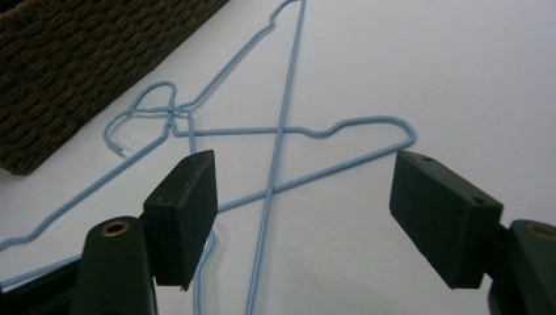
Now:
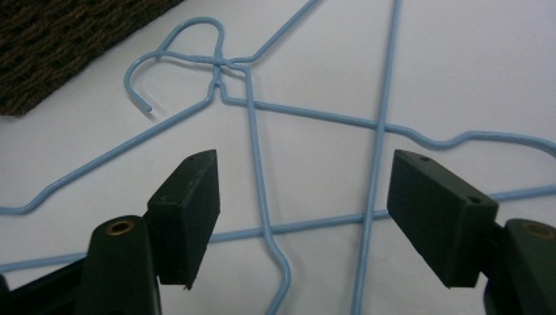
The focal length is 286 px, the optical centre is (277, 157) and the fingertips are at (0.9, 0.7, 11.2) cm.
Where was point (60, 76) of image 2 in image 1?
[58, 140]
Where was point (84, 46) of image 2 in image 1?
[74, 116]
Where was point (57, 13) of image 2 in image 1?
[53, 95]
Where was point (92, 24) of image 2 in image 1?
[79, 99]
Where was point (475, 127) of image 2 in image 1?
[347, 117]
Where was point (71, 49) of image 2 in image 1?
[64, 119]
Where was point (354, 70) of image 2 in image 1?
[265, 96]
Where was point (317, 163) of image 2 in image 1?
[238, 163]
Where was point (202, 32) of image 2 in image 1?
[161, 91]
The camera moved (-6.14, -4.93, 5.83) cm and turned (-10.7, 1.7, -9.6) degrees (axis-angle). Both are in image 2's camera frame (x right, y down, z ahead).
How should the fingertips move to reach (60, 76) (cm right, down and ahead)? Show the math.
Match in image 1: (58, 140)
Lens distortion: small
With the camera's turn undone = (58, 140) rotated by (10.7, -1.7, 9.6) degrees = (45, 44)
Shift in y = 44 - 76 = -32 px
Pixels from centre = 44 - 157 = -113 px
Depth = (focal length * move down - pixels from centre * move ahead) / shift = (286 * (-4.93) - (-113) * 5.83) / (-32) = (-1409.98 - (-658.79)) / (-32) = -751.19 / (-32) = 23.5 cm
Right of the camera ≈ -18.0 cm
Down from the camera ≈ -6.7 cm
Offset = (right, down, depth) - fingertips = (-18.0, -6.7, 23.5) - (0.9, 0.7, 11.2) = (-18.9, -7.4, 12.3) cm
Is that point where the fingertips would close? no
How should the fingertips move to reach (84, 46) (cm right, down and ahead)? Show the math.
Match in image 1: (74, 116)
Lens distortion: small
With the camera's turn undone = (74, 116) rotated by (10.7, -1.7, 9.6) degrees = (64, 20)
Shift in y = 20 - 46 = -26 px
Pixels from centre = 20 - 157 = -137 px
Depth = (focal length * move down - pixels from centre * move ahead) / shift = (286 * (-4.93) - (-137) * 5.83) / (-26) = (-1409.98 - (-798.71)) / (-26) = -611.27 / (-26) = 23.5 cm
Right of the camera ≈ -16.0 cm
Down from the camera ≈ -9.2 cm
Offset = (right, down, depth) - fingertips = (-16.0, -9.2, 23.5) - (0.9, 0.7, 11.2) = (-16.9, -9.9, 12.3) cm
Is that point where the fingertips would close? no
